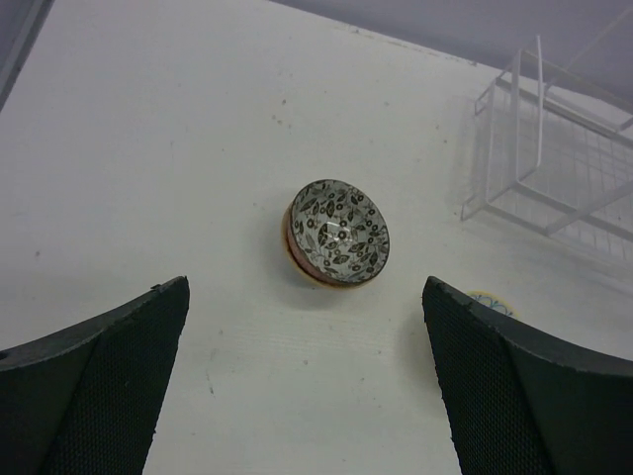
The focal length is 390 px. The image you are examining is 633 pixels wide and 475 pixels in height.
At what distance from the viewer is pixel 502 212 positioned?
50.7 cm

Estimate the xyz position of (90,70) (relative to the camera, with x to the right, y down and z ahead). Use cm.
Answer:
(-28.7, -21.0, 47.1)

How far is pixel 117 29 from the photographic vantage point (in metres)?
0.507

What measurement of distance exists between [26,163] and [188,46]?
0.260 meters

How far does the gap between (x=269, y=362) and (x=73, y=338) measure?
12.53 inches

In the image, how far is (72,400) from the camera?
0.085 m

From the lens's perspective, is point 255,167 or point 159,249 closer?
point 159,249

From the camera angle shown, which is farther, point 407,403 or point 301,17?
point 301,17

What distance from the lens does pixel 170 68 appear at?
1.659 ft

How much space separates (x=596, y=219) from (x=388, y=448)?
370mm

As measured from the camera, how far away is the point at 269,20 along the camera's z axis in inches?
23.44

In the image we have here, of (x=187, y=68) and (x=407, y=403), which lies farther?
(x=187, y=68)

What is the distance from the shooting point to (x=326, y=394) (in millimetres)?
396

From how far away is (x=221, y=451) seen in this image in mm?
349

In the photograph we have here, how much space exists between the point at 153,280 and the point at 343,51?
18.05 inches

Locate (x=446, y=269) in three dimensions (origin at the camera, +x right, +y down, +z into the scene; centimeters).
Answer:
(16.2, 3.8, 50.3)

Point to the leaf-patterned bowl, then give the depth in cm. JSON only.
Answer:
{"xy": [337, 233], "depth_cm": 45.1}

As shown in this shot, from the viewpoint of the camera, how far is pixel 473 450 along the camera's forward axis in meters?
0.098
